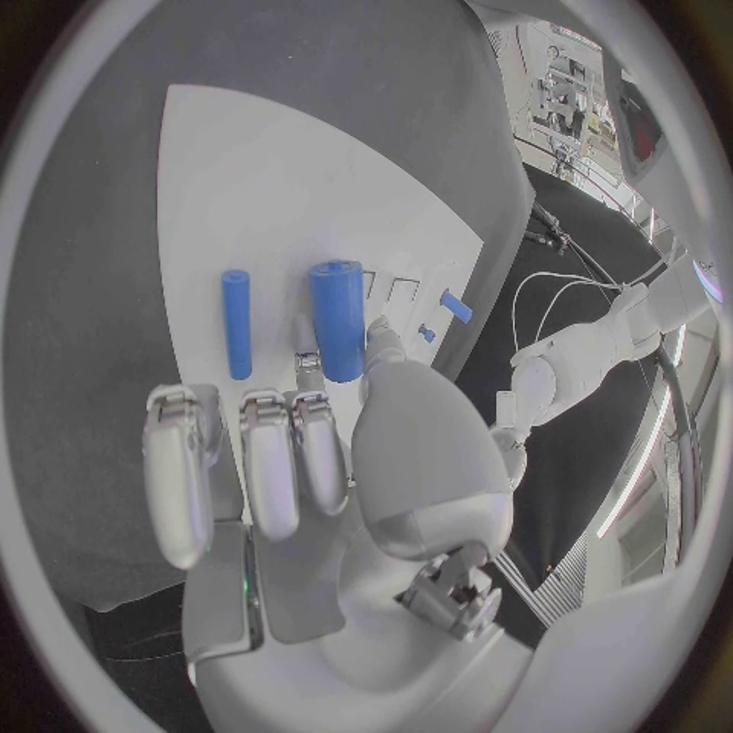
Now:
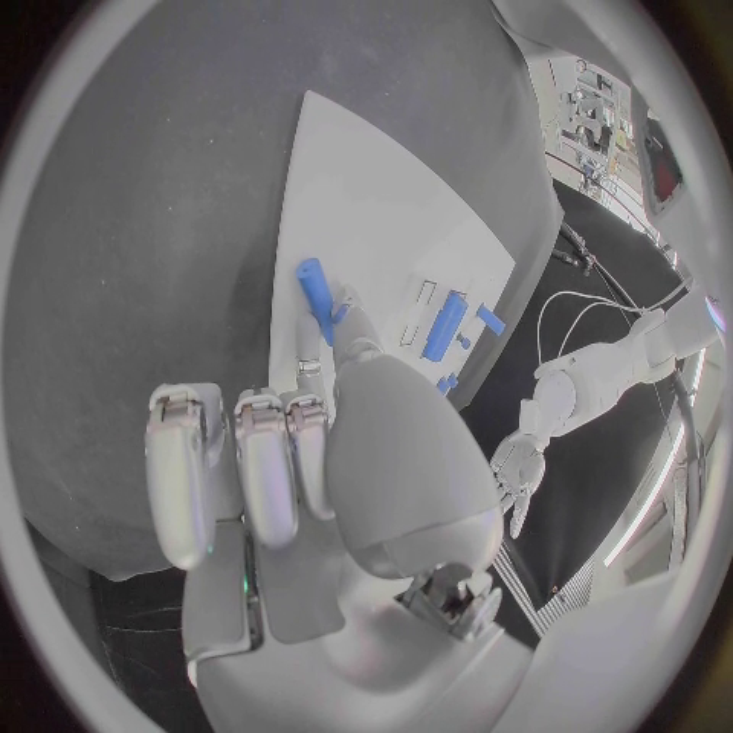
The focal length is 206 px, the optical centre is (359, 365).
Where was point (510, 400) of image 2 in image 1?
[485, 394]
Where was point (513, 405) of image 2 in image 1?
[489, 398]
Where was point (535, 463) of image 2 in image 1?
[515, 457]
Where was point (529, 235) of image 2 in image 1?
[497, 216]
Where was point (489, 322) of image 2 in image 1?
[456, 311]
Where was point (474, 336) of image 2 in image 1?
[440, 328]
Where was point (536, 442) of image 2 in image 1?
[516, 433]
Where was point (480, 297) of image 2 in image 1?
[443, 283]
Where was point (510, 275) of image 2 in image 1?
[478, 257]
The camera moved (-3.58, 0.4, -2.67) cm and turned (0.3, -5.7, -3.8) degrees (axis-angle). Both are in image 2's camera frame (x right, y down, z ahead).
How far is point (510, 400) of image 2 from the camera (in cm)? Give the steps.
Same point in image 1: (485, 394)
Lens distortion: too large to triangulate
Estimated depth: about 74.0 cm
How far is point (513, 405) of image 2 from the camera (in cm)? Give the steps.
Same point in image 1: (489, 398)
Lens distortion: too large to triangulate
Estimated depth: about 73.1 cm
